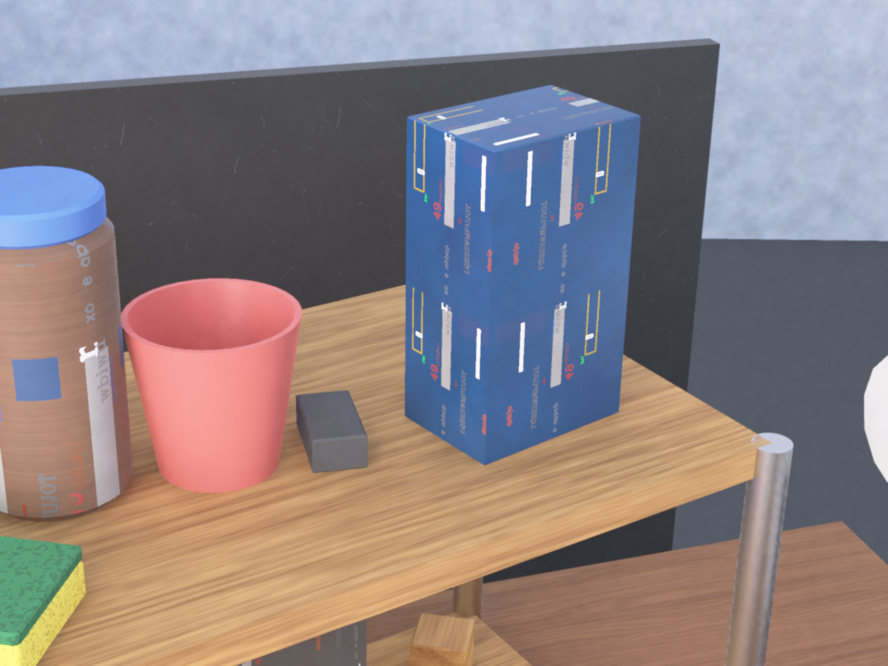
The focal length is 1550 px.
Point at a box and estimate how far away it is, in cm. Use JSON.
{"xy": [517, 267], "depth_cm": 71.8}
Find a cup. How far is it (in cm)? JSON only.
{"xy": [214, 391], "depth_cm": 69.3}
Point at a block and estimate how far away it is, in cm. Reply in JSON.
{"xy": [331, 431], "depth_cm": 74.2}
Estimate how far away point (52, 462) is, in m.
0.681
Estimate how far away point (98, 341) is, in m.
0.673
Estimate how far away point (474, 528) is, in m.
0.701
